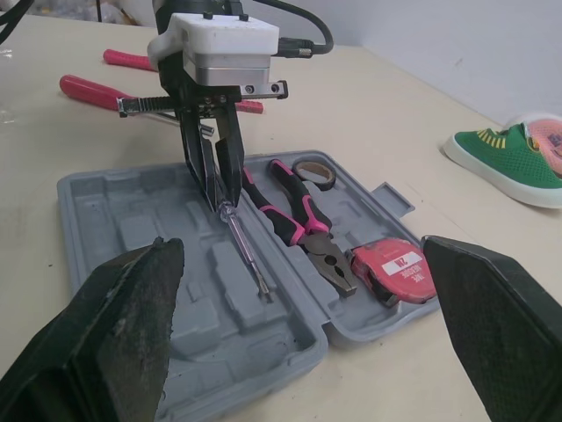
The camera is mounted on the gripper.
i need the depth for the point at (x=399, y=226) 11.5in
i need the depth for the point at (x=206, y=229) 9.9in
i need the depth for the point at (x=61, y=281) 8.1in
